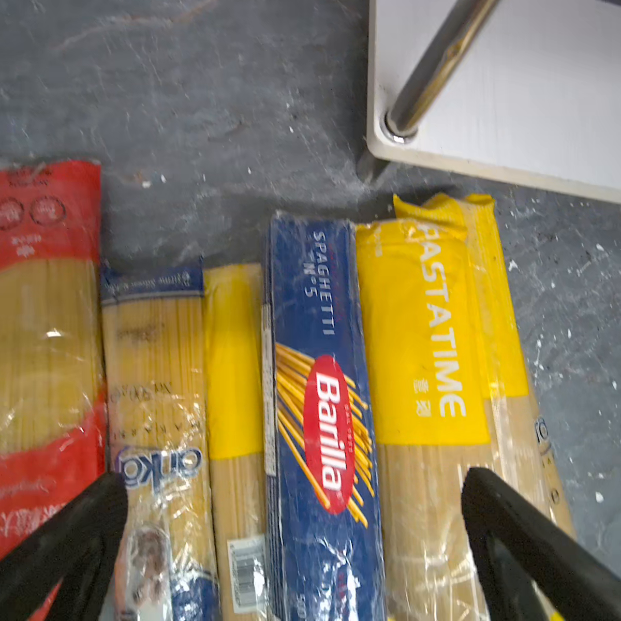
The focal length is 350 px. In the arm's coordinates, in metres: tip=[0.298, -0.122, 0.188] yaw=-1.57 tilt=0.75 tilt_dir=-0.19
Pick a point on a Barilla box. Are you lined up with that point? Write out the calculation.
Barilla box: at (322, 503)
Going straight down, the gripper lands at: (255, 436)
Offset right in the image ≈ 0.037 m
Offset up in the image ≈ -0.031 m
Image right, in the arm's axes = (cos(yaw), sin(yaw)) = (cos(-1.57), sin(-1.57)) = (0.001, -1.000)
Image up, in the arm's axes = (-sin(yaw), cos(yaw)) = (1.000, 0.001)
Move = offset right · image right + offset up · image up = 0.037 · (0.001, -1.000) + (-0.031) · (1.000, 0.001) = (-0.031, -0.037) m
Target = tip + move = (0.298, -0.122) + (-0.031, -0.037) = (0.267, -0.159) m
Length of the move = √((-0.031)² + (-0.037)²) = 0.048 m
Lined up (within 0.02 m)? 0.048 ≥ 0.02, so no
